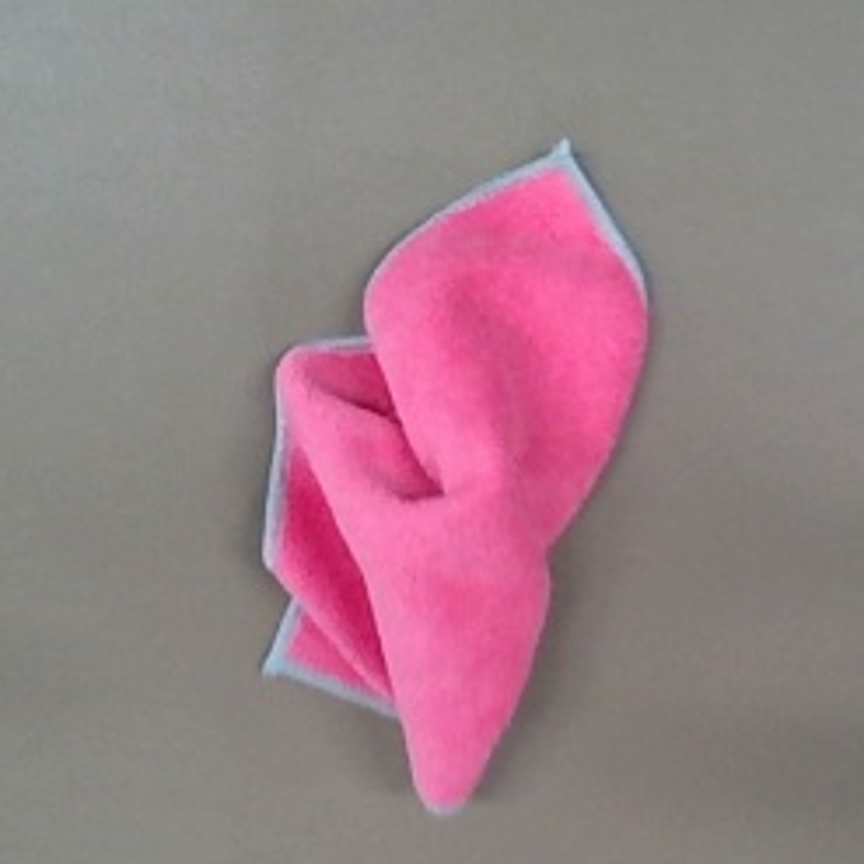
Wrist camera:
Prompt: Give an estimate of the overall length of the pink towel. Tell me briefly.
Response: 214 millimetres or so.

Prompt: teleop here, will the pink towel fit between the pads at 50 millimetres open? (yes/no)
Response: no

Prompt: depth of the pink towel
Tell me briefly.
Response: Looks like 459 millimetres.

